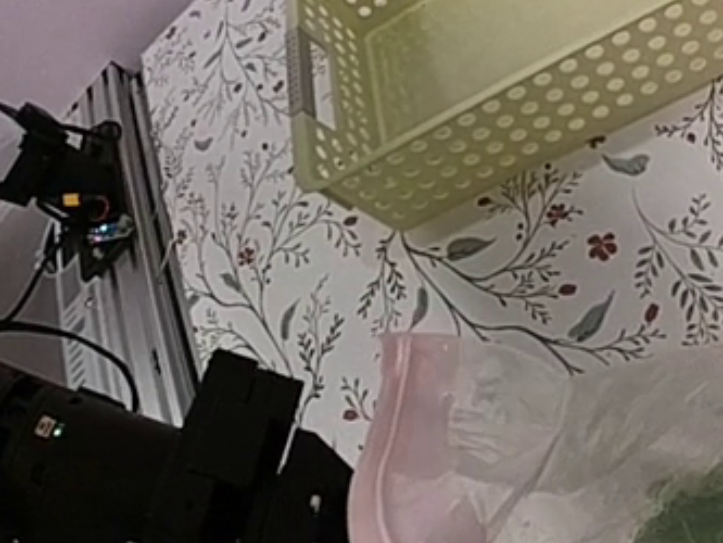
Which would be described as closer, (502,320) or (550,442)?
(550,442)

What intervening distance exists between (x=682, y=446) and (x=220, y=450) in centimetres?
22.0

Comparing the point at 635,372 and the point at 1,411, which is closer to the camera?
the point at 1,411

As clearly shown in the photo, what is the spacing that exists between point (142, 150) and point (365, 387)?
0.40 metres

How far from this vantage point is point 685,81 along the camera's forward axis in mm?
362

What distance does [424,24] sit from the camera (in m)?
0.52

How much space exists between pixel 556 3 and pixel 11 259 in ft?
2.19

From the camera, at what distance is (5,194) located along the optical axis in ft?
2.02

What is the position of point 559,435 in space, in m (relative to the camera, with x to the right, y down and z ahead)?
(0.096, 0.081, 0.350)

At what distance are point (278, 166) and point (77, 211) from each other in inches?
9.26

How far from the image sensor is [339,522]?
232 mm

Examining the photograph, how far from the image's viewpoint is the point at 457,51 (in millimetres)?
493

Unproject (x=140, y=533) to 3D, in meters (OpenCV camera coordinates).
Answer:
(-0.060, 0.071, 0.187)

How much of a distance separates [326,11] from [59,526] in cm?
42.5

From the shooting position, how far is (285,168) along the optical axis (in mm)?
558

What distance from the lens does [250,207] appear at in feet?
1.86

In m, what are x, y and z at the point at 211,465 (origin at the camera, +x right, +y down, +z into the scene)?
(-0.038, 0.049, 0.180)

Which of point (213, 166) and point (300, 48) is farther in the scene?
point (213, 166)

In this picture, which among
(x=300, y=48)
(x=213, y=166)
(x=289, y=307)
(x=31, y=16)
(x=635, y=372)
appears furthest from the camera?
(x=31, y=16)

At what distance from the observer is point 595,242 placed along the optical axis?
0.38 m

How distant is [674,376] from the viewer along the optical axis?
1.067 feet

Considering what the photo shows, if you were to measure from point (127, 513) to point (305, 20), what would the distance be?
383 millimetres

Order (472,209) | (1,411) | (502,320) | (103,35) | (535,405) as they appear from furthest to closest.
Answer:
(103,35) > (472,209) > (502,320) > (535,405) > (1,411)
